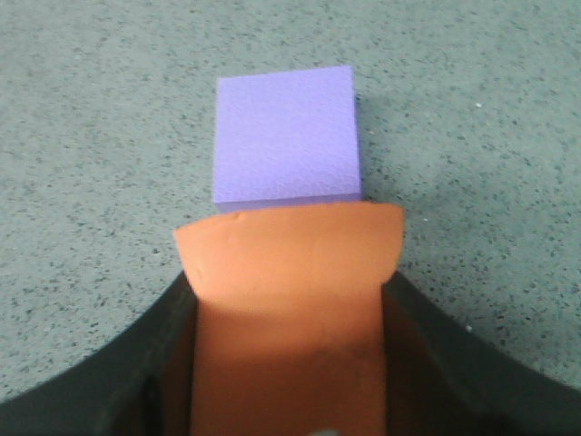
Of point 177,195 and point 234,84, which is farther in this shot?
point 177,195

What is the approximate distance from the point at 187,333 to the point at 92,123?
222mm

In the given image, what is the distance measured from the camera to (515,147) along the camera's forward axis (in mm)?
234

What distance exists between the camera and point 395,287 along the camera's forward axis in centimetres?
10.4

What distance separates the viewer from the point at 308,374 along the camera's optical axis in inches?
3.98

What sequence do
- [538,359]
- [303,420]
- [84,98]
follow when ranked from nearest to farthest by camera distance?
[303,420], [538,359], [84,98]

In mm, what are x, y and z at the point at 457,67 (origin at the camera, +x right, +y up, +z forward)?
(94, 74, 255)

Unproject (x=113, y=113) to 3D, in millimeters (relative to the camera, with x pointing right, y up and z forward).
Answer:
(-111, 52, 278)

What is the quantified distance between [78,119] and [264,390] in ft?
0.782

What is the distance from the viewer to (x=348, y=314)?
4.10 inches

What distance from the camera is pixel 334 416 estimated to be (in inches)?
3.93

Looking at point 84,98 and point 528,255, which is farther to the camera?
point 84,98

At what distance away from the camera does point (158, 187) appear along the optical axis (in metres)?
0.254

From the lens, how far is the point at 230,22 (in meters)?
0.291

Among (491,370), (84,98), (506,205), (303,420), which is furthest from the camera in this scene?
(84,98)

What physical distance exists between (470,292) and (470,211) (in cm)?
4.0

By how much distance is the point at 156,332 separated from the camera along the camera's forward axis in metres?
0.085

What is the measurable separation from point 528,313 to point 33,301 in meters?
0.249

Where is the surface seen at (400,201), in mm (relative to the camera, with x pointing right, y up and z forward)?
(57, -2, 231)

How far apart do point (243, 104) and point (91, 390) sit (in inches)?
5.78

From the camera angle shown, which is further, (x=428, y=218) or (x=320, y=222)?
(x=428, y=218)

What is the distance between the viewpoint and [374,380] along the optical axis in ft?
0.336

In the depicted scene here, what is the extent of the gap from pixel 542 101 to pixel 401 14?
0.096 m
